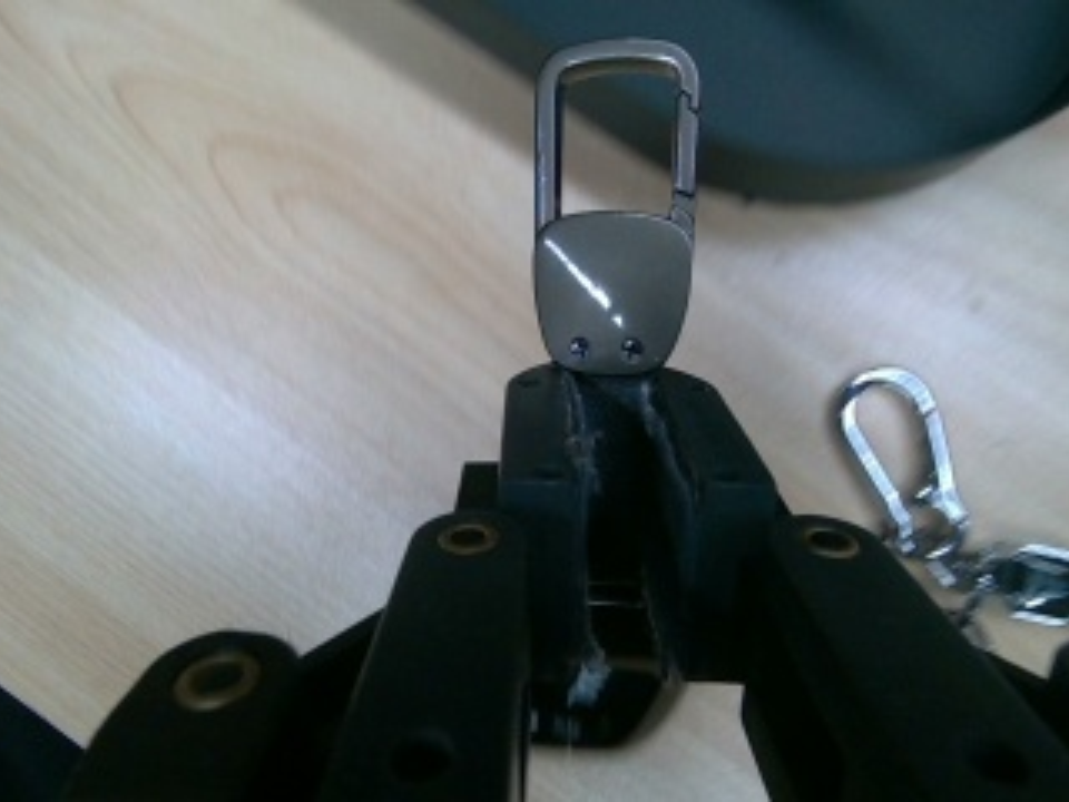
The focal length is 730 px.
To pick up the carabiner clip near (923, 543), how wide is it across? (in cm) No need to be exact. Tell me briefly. Around 2 cm across.
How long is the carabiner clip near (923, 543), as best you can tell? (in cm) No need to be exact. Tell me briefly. I'd guess 5 cm.
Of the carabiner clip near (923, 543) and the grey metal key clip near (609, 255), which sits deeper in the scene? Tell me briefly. It's the carabiner clip.
